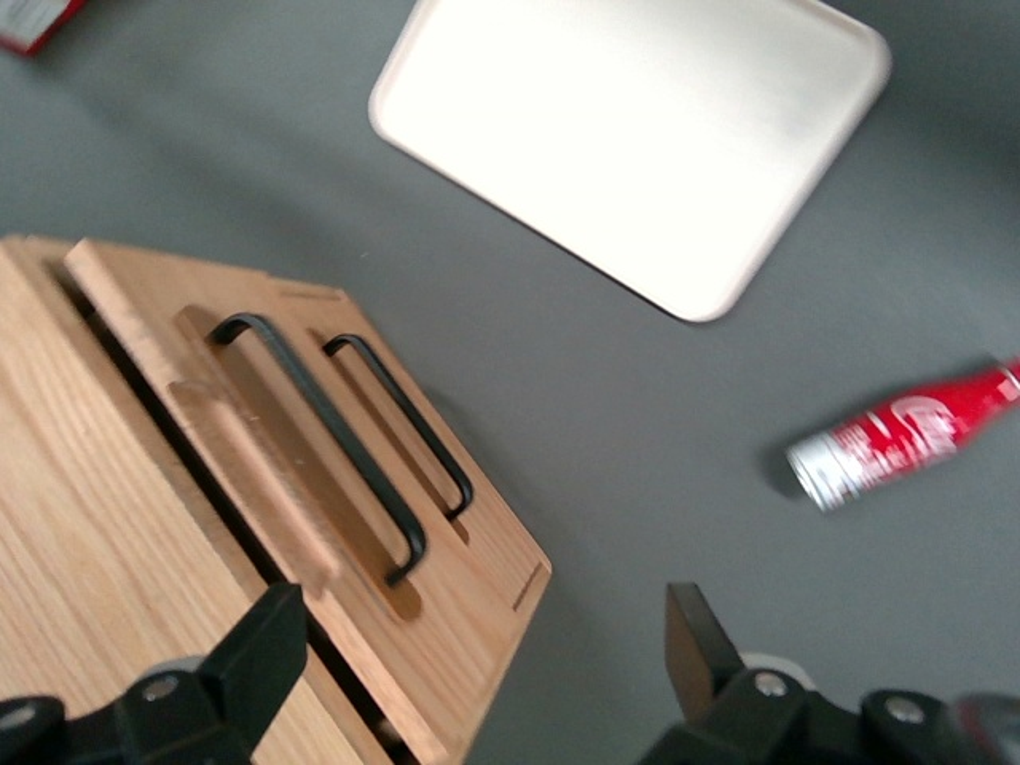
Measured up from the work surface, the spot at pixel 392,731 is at 31.4 centimetres.
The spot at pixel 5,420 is 33.9 centimetres above the work surface.
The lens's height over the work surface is 55.7 centimetres.
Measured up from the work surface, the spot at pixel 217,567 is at 33.7 centimetres.
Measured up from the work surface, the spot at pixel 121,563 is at 33.8 centimetres.
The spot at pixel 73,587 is 33.8 centimetres above the work surface.
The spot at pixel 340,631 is 31.8 centimetres above the work surface.
